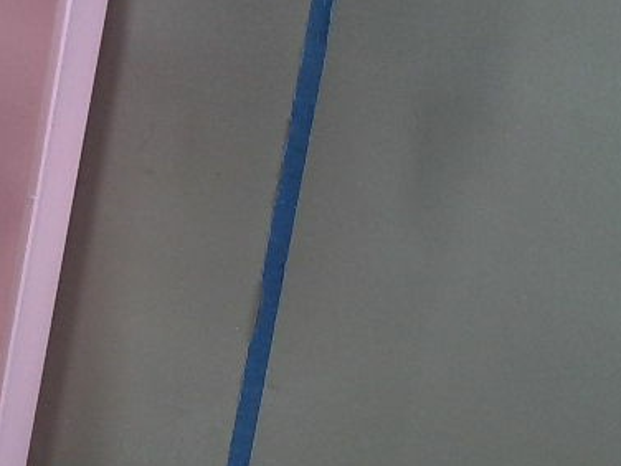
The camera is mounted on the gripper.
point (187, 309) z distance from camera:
34.0 cm.
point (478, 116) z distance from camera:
34.6 cm.
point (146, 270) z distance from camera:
33.7 cm.
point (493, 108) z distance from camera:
34.7 cm.
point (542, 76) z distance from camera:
34.8 cm.
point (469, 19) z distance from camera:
34.2 cm.
